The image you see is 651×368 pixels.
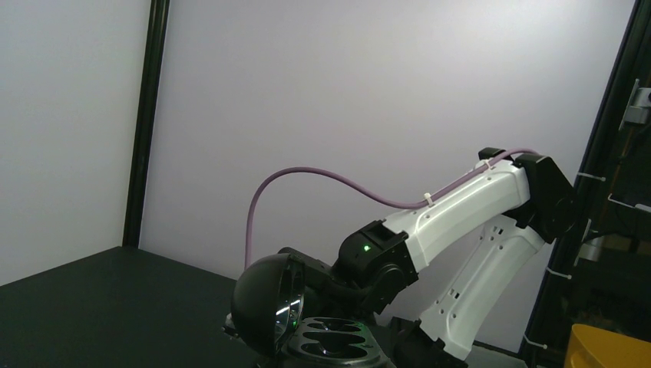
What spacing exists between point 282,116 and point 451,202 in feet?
1.60

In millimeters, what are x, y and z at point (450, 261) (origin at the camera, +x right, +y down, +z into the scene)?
(271, 167, 739)

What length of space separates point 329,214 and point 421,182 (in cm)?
21.6

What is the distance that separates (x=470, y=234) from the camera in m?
0.72

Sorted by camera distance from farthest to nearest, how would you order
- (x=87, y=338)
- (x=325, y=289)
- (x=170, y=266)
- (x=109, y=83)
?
(x=170, y=266)
(x=109, y=83)
(x=87, y=338)
(x=325, y=289)

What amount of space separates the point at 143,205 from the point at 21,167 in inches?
11.91

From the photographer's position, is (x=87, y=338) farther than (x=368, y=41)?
No

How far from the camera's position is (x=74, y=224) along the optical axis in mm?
728

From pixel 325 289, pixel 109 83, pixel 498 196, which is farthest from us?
pixel 109 83

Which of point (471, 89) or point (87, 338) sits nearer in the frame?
point (87, 338)

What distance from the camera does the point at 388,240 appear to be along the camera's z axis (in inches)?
14.28

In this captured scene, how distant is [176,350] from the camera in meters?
0.53

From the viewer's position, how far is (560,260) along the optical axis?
671 mm

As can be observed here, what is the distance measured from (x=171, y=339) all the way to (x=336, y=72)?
0.60 meters

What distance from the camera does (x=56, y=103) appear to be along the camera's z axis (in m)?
0.63

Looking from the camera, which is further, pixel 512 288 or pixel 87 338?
pixel 512 288

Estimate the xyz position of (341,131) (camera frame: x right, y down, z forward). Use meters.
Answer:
(0.029, -0.123, 0.744)

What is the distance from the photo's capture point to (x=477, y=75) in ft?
2.21

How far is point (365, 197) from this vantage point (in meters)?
0.75

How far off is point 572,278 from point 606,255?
0.254ft

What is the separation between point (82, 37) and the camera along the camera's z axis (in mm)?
648

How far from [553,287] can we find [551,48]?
0.48 meters

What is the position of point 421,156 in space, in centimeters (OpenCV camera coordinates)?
(19.9, -6.4, 71.7)
